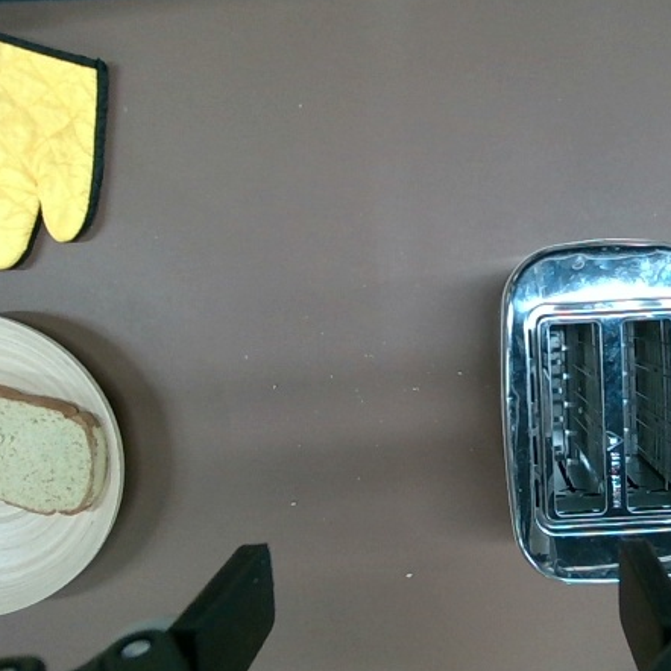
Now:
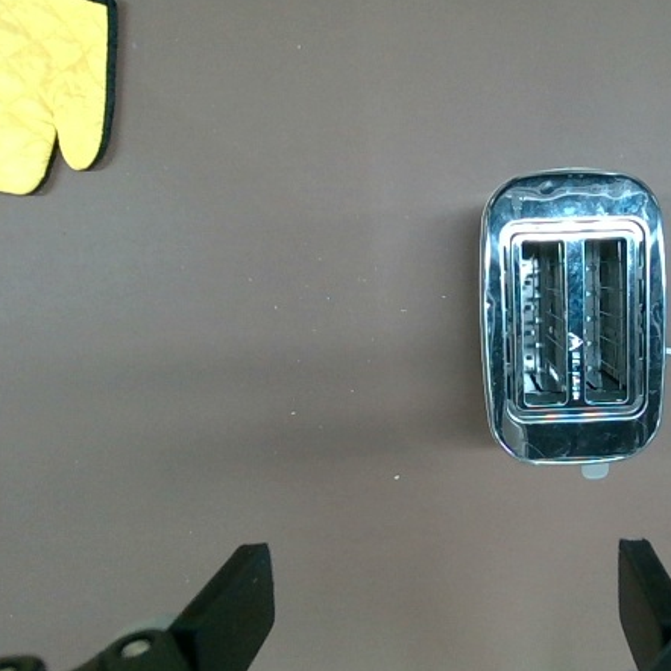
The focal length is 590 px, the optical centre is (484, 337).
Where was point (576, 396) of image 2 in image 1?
[616, 504]
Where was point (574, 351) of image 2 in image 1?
[613, 451]
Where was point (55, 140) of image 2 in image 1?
[38, 211]
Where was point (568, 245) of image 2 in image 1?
[603, 328]
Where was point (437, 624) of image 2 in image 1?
out of view
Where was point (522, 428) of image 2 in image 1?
[553, 541]
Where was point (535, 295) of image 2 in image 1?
[562, 374]
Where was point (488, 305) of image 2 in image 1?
[511, 399]
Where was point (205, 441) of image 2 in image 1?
[196, 536]
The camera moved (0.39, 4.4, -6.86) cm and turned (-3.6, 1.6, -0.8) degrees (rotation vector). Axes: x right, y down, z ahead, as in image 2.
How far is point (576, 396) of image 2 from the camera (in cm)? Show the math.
Match in image 1: (616, 504)
Lens distortion: small
Without the rotation = (616, 504) rotated by (3.6, -1.6, 0.8) degrees = (595, 465)
Parallax in y = 465 - 396 = 69 px
Pixels from centre = 465 - 337 = 128 px
Depth = (focal length × move down - pixels from centre × move ahead) / parallax = (590 × 4.4 - 128 × (-6.86)) / 69 = (2596 - (-878.08)) / 69 = 3474.08 / 69 = 50.3 cm
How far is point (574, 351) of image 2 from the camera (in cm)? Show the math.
Match in image 1: (613, 451)
Lens distortion: small
Without the rotation = (613, 451) rotated by (3.6, -1.6, 0.8) degrees = (593, 414)
Parallax in y = 414 - 351 = 63 px
Pixels from centre = 414 - 337 = 77 px
Depth = (focal length × move down - pixels from centre × move ahead) / parallax = (590 × 4.4 - 77 × (-6.86)) / 63 = (2596 - (-528.22)) / 63 = 3124.22 / 63 = 49.6 cm
